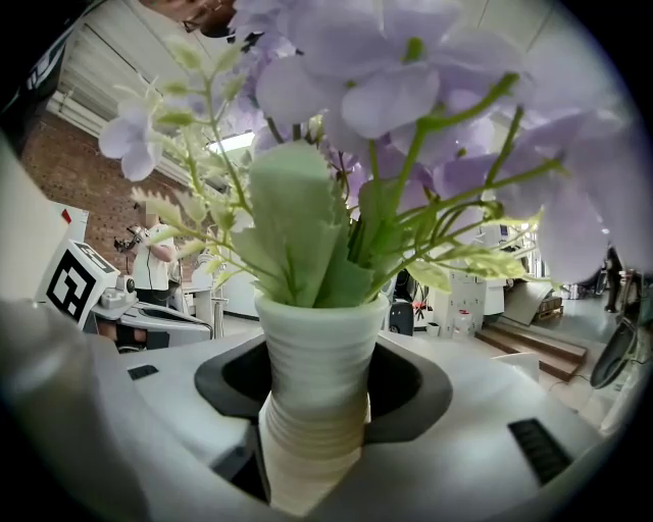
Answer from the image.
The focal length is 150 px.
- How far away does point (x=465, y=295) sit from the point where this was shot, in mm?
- Estimated at 2060 mm.
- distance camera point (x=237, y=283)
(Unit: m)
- Somewhere near 2.961 m.
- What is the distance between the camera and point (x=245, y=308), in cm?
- Approximately 288.7 cm.
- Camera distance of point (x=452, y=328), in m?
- About 2.043 m from the camera.
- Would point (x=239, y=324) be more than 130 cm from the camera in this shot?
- yes
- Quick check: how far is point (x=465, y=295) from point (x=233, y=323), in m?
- I get 4.180 m.
